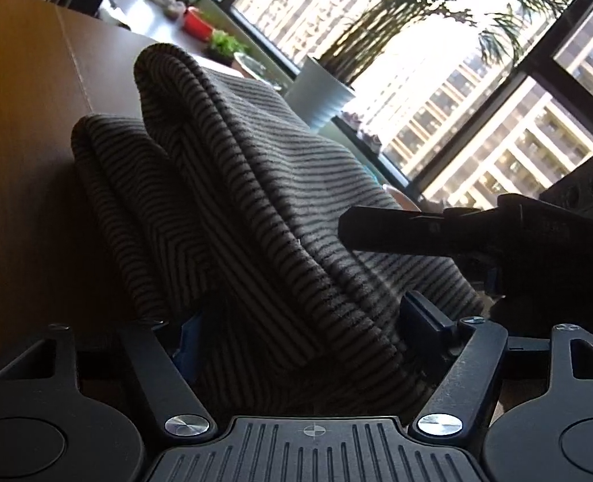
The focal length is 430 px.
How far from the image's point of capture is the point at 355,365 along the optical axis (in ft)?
0.408

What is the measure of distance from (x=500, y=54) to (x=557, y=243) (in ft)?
6.935

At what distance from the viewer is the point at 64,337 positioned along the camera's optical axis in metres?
0.088

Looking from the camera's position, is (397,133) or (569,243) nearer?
(569,243)

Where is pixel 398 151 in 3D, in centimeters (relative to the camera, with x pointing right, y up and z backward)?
(55.2, 48.2, -225.6)

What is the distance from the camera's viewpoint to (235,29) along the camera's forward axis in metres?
2.669

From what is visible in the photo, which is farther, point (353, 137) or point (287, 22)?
point (287, 22)

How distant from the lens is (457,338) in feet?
0.356

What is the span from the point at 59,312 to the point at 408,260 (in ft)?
0.459

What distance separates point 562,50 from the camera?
165.6 cm

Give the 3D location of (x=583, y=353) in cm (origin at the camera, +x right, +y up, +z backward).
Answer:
(6.4, -2.7, -7.9)

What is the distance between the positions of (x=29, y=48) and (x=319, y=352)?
27.9cm

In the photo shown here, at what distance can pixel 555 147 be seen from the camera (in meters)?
1.790

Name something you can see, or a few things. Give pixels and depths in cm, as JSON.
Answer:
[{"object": "potted palm", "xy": [323, 93], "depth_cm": 194.1}]

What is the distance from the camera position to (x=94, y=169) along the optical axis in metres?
0.178

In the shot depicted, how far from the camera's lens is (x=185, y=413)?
0.228 feet

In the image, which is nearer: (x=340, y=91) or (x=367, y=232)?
(x=367, y=232)

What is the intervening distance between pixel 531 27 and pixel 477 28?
0.952ft
